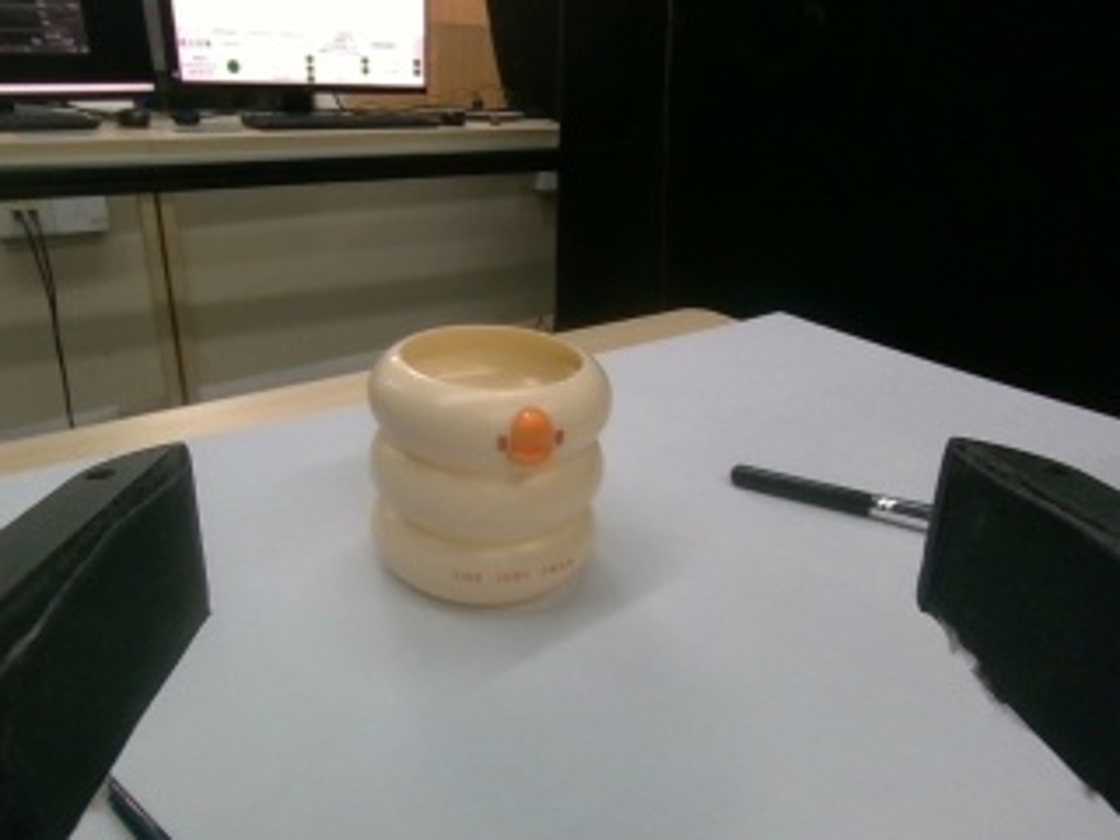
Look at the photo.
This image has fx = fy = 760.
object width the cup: 10 cm.
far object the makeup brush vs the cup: The makeup brush.
